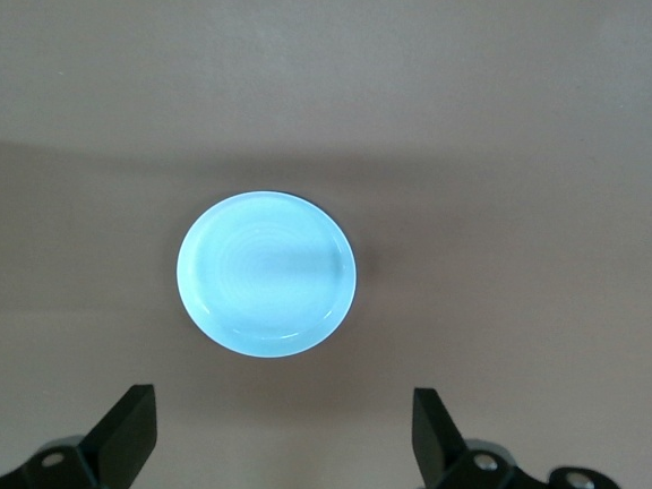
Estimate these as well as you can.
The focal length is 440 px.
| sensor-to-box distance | not in the image |
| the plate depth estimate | 0.473m |
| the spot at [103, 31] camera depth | 0.394m |
